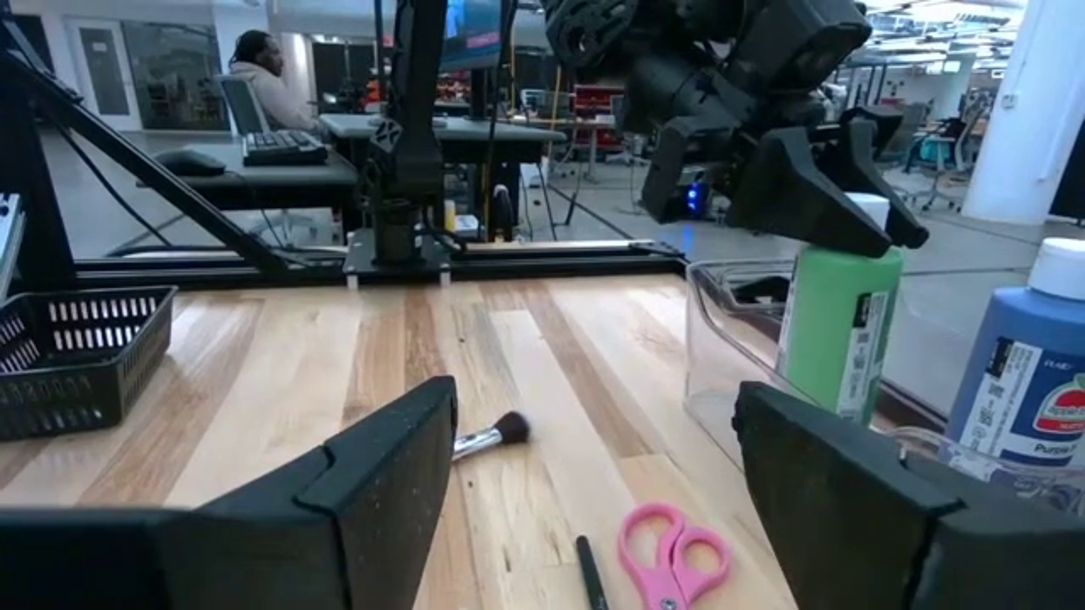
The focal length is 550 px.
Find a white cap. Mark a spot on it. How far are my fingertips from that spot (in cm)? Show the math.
Where the fingertips would meet: at (596, 400), depth ≈ 10.9 cm
White cap: at (1057, 278), depth ≈ 24.3 cm
Forward = object depth - fingertip depth = 24.3 - 10.9 = 13.4 cm
Right of the fingertips ≈ 21.9 cm
Down from the fingertips ≈ -3.1 cm
Distance = √(forward² + right² + down²) = √(13.4² + 21.9² + (-3.1)²) = 25.9 cm
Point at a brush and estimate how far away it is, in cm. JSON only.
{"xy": [511, 431], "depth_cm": 36.8}
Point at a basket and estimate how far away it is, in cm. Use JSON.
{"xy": [85, 339], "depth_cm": 45.6}
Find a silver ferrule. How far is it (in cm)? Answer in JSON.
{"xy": [472, 443], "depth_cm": 35.6}
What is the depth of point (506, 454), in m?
0.359
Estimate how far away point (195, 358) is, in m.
0.467
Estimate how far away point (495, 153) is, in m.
1.160
